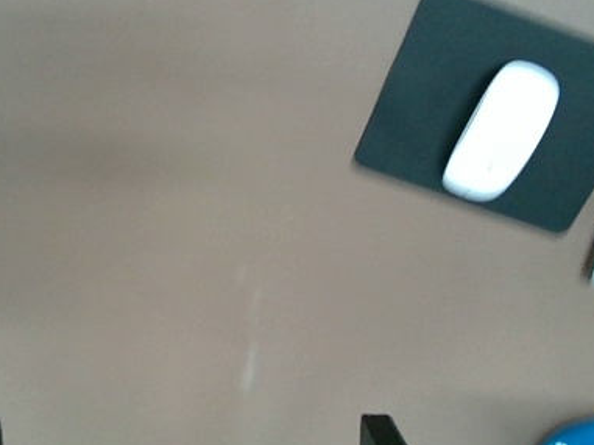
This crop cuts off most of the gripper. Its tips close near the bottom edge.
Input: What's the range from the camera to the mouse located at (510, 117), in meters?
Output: 0.476 m
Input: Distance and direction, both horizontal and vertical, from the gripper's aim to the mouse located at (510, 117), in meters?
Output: right: 0.237 m, then up: 0.098 m
